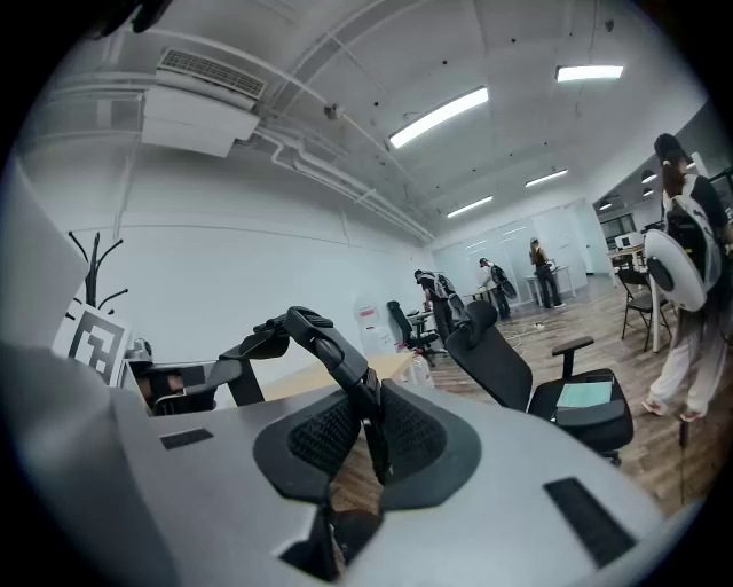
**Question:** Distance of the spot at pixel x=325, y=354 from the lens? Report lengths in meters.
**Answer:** approx. 0.092m

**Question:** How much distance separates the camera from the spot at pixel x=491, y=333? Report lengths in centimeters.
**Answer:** approx. 75.7cm

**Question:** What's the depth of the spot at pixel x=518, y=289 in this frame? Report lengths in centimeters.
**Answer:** approx. 388.9cm

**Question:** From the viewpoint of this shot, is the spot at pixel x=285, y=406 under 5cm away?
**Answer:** no

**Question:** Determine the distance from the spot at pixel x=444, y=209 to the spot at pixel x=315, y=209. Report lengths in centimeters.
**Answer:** approx. 429.0cm

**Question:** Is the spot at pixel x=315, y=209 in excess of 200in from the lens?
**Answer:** no

